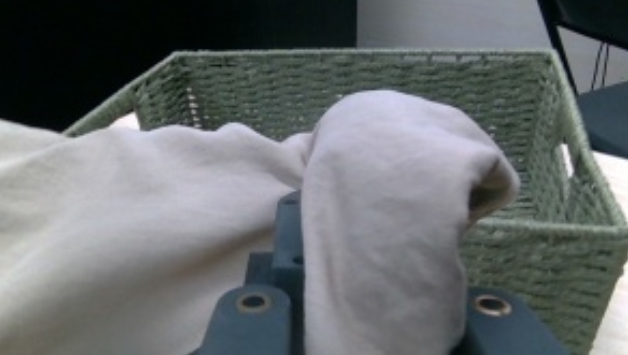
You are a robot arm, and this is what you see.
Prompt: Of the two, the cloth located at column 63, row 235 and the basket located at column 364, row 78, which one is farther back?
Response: The basket is further.

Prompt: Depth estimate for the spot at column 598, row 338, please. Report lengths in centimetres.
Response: Approximately 30.5 centimetres.

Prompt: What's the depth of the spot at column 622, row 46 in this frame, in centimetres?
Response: Roughly 88.0 centimetres.

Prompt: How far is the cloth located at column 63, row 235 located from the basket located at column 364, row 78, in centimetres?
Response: Roughly 38.3 centimetres.

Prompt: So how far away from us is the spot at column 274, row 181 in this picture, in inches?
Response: 5.7 inches, roughly.

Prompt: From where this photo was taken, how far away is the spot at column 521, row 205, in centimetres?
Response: The depth is 42.0 centimetres.

